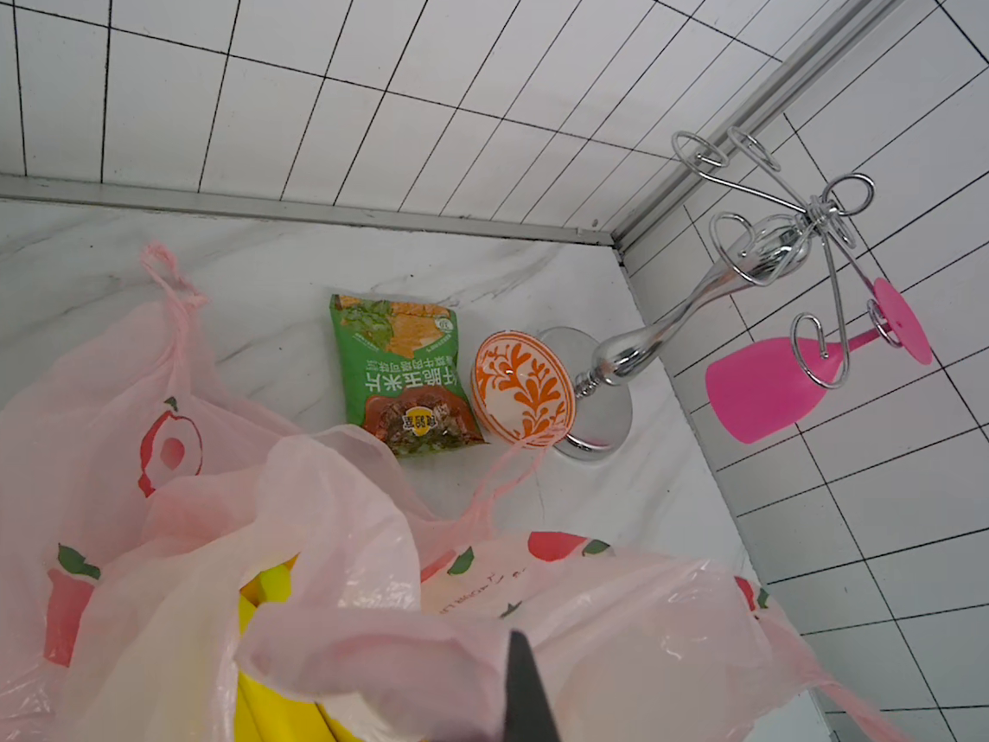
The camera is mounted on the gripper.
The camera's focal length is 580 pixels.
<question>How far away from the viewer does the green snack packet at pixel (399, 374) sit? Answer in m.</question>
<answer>I'd estimate 0.520 m.</answer>
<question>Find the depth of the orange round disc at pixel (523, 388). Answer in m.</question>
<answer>I'd estimate 0.596 m.</answer>
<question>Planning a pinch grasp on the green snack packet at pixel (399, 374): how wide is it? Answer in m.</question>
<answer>Something like 0.112 m.</answer>
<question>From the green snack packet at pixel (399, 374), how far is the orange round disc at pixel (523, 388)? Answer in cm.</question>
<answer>They're about 14.0 cm apart.</answer>
